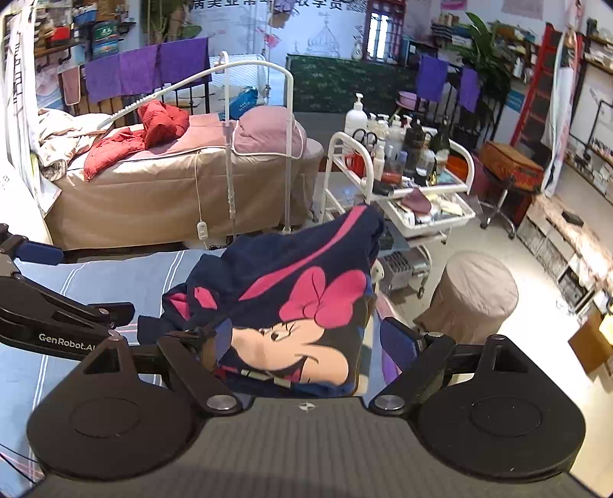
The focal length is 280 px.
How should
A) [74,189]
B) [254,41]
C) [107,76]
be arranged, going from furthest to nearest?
[254,41], [107,76], [74,189]

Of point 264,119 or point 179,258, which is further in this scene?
point 264,119

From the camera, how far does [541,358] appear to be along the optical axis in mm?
1057

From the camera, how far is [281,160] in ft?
4.036

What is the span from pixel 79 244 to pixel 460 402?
1726 mm

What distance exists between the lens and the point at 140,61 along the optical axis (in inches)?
48.16

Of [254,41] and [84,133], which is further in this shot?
[254,41]

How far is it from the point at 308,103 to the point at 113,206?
7.156 ft

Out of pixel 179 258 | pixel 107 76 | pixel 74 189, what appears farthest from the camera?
pixel 107 76

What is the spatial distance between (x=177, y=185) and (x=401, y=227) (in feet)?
3.091

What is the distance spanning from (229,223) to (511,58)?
2.439 m

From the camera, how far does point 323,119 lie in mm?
2613

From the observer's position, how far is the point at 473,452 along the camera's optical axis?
0.037 meters

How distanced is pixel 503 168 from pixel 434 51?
5.539 ft

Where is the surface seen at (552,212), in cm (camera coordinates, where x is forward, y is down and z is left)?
(144.9, -29.4, -169.2)

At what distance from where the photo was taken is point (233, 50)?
7.354 ft

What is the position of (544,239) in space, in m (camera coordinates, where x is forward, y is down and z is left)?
(1.539, -0.107, -1.680)

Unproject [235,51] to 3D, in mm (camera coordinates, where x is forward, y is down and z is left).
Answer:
(2248, -2007, 733)

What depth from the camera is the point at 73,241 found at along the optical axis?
117.3cm

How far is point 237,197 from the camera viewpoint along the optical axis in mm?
1259

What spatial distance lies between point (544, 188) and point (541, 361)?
51.77 inches

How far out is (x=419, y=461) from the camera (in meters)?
0.038

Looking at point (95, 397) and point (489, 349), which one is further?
point (489, 349)
